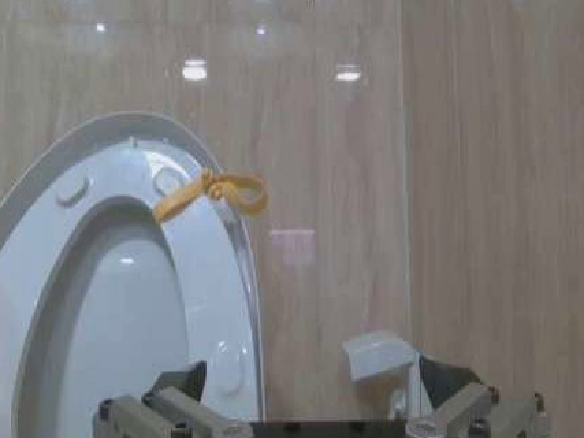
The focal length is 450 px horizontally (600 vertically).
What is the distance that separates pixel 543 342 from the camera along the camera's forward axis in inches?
18.56

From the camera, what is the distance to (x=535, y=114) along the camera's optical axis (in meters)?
0.487

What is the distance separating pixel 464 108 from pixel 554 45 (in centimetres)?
20.9

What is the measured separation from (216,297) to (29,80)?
0.646m

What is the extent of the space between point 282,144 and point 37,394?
1.860ft

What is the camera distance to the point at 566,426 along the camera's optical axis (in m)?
0.432

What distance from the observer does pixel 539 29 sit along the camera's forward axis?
48.1 cm

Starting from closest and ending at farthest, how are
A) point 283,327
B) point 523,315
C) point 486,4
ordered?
point 523,315, point 486,4, point 283,327

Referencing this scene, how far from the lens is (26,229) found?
2.010 feet

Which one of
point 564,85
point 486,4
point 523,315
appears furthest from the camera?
point 486,4

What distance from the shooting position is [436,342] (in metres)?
0.776

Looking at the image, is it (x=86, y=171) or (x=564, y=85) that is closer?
(x=564, y=85)

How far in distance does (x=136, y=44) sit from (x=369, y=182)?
0.540 m

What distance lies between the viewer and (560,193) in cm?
44.4

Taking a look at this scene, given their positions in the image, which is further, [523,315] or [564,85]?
[523,315]

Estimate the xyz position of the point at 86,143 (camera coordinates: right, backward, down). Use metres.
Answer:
(-0.313, -0.676, -0.087)

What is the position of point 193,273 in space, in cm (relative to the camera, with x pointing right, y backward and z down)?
(-12.6, -56.5, 5.2)

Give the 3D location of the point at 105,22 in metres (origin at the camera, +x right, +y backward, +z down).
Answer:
(-0.392, -0.938, -0.310)

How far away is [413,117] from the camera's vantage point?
0.899m

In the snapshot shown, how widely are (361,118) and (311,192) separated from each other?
0.540 feet

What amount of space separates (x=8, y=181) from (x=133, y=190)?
44.2 centimetres

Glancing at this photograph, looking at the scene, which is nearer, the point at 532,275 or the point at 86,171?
the point at 532,275

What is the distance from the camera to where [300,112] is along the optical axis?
3.114ft
